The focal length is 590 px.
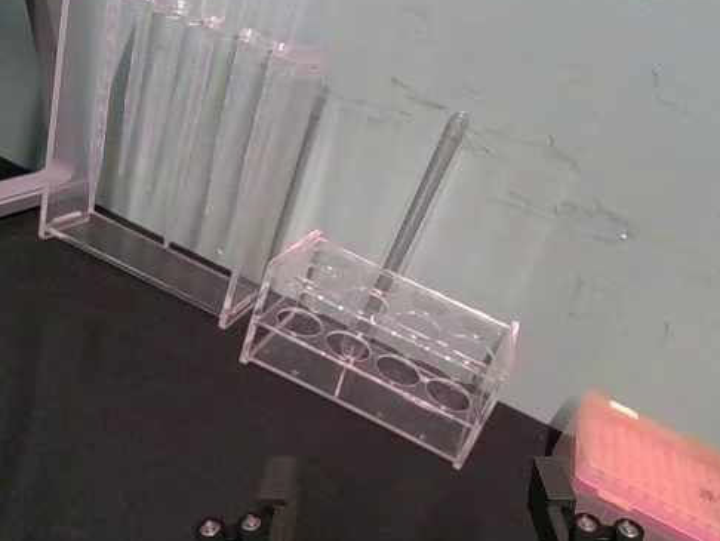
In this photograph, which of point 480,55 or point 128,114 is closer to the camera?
point 480,55

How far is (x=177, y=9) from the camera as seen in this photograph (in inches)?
13.83

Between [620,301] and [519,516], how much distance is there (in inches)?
6.02

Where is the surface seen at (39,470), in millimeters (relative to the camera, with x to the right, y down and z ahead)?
(-141, 89, 260)

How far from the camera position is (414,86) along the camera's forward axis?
37.6cm

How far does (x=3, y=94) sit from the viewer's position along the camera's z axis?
0.489 m

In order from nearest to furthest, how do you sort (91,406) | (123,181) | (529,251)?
(91,406) < (529,251) < (123,181)

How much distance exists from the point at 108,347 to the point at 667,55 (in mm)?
360

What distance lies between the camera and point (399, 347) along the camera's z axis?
41.9cm

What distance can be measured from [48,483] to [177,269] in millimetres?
202

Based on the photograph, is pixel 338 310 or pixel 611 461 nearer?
pixel 611 461

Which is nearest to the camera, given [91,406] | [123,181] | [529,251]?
[91,406]

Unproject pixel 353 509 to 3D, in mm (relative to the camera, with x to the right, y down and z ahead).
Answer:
(-3, 123, 297)

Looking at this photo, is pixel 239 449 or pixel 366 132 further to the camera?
pixel 366 132

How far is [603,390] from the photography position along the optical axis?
0.399 meters

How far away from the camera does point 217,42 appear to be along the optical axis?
40.4cm

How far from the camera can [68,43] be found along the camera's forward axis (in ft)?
1.209

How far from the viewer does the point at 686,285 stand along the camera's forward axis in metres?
0.358

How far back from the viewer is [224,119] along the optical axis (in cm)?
42.4

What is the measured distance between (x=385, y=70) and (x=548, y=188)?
12.9 cm

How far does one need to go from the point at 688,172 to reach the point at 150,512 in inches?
13.42

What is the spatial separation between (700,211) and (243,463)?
0.985ft

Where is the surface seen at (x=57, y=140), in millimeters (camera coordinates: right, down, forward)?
(-199, -86, 394)
